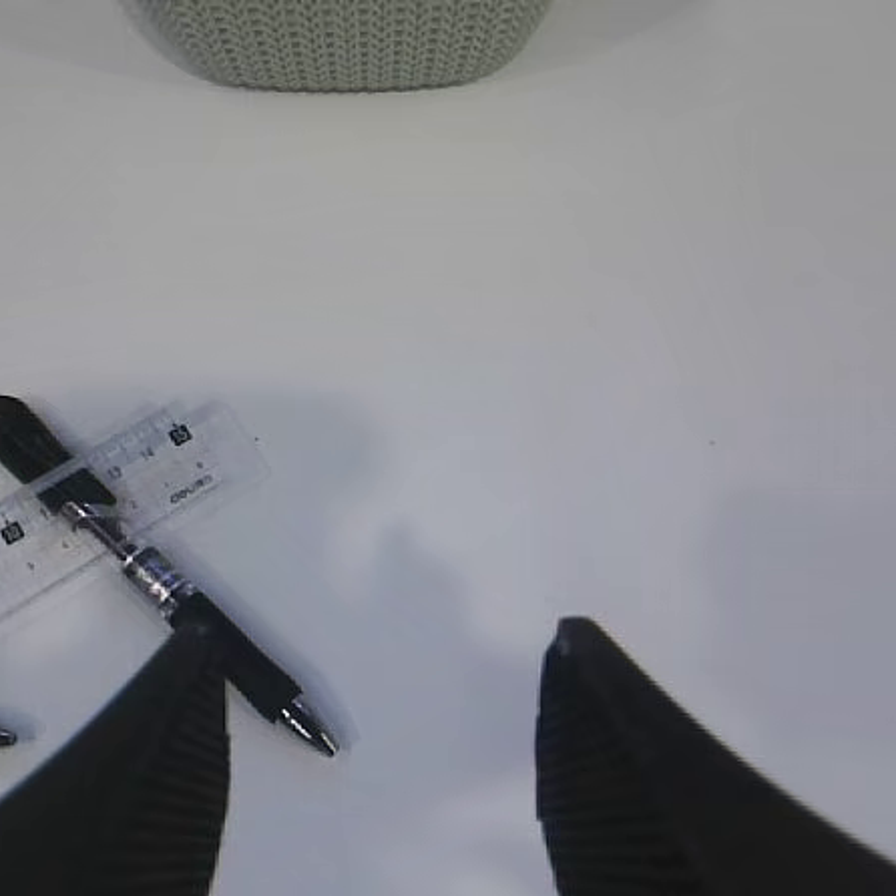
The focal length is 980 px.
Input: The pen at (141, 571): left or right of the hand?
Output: left
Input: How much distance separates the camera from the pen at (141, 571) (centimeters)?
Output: 25.5
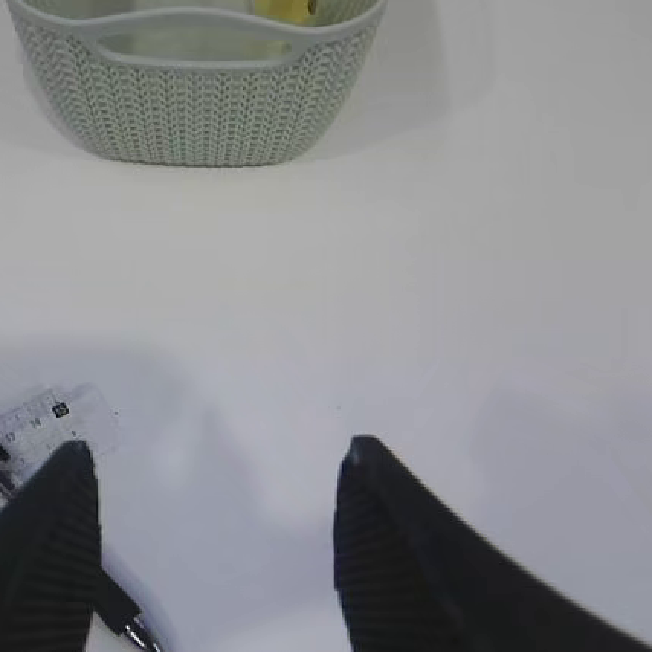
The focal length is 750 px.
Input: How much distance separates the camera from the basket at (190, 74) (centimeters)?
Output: 28.0
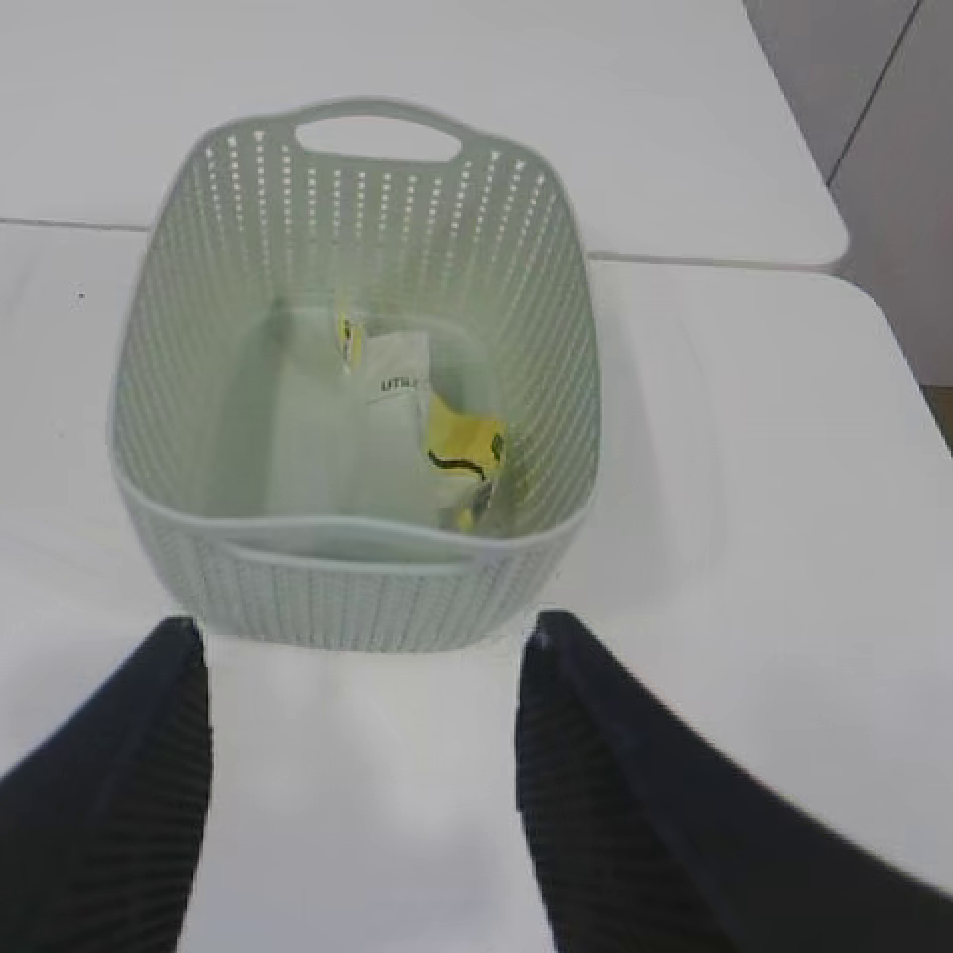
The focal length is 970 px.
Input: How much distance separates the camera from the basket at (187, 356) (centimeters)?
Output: 37.1
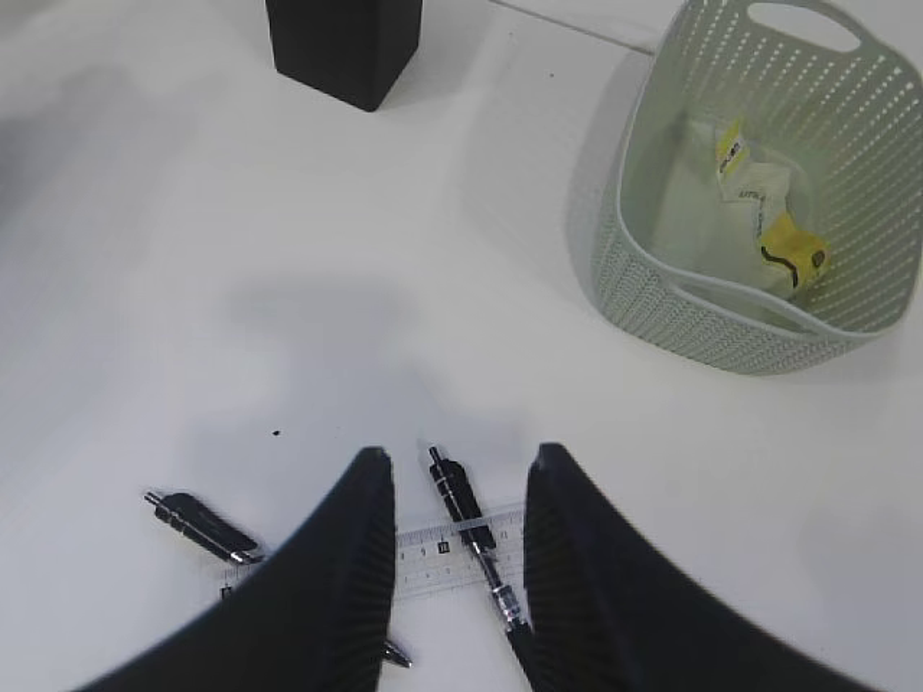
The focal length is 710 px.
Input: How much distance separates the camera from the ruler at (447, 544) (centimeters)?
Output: 34.1
